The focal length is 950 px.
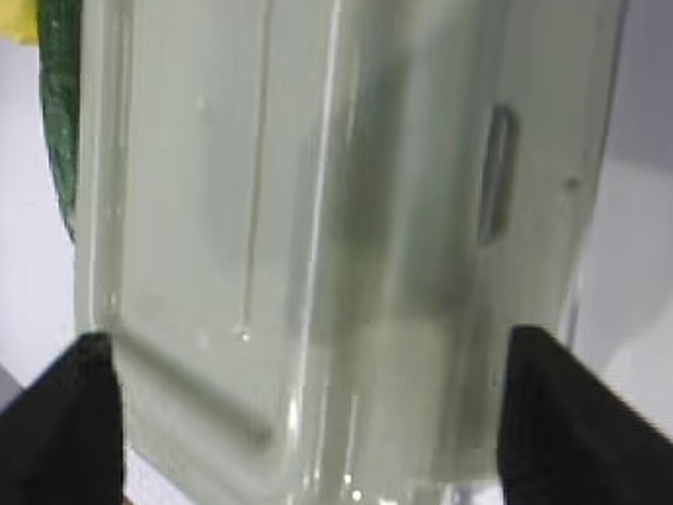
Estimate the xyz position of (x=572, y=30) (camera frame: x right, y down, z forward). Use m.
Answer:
(0.030, -0.029, 0.123)

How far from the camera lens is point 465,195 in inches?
4.84

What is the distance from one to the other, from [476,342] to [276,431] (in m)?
0.037

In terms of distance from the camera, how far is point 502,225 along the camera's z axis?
12.6 cm

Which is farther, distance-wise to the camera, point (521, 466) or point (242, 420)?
point (242, 420)

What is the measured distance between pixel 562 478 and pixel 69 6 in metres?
0.182

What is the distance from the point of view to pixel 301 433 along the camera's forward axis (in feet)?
0.477

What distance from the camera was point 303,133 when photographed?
134mm

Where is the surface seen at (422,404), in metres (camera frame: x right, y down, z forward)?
(0.012, 0.021, 0.135)

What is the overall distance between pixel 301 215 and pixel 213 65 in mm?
32

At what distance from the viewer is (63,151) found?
0.240 meters

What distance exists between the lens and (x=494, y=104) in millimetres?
119

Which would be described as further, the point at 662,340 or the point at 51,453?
the point at 662,340

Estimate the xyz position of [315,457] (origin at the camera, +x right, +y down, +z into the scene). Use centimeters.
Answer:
(-0.3, 3.0, 14.5)

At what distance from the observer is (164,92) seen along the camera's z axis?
0.165 meters

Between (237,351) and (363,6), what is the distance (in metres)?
0.062

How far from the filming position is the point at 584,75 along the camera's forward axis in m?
0.128

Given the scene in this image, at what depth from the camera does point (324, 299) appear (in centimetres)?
13.6

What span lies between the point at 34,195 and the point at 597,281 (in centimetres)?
24.7

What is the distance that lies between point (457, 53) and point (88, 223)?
10.3 cm

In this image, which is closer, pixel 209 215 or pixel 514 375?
pixel 514 375
